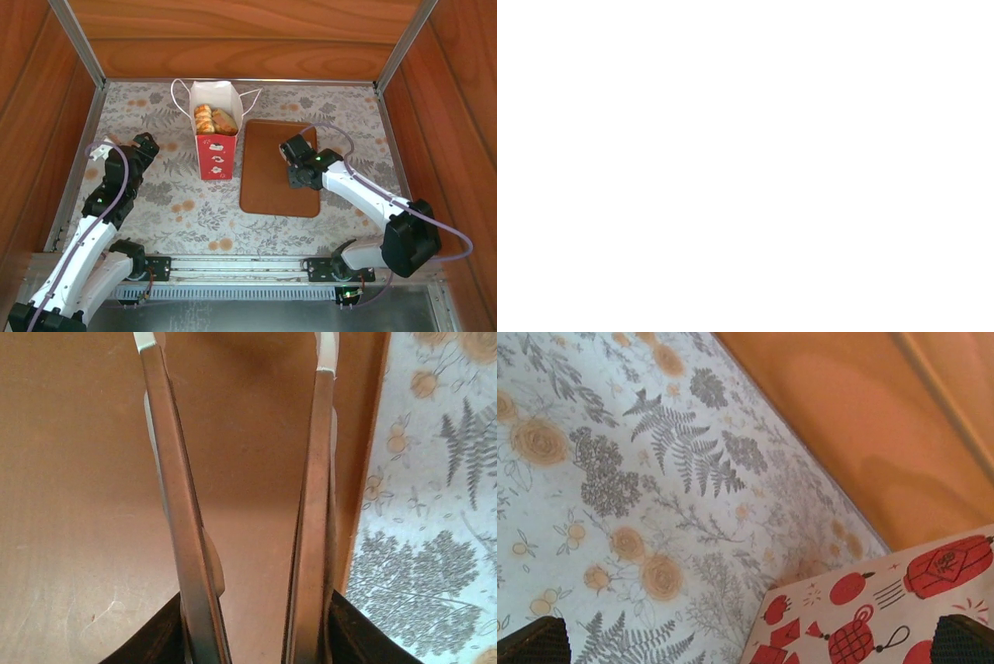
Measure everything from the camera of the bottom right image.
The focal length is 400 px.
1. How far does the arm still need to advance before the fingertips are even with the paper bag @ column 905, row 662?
9.9 centimetres.
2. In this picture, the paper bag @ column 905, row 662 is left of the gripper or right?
Right.
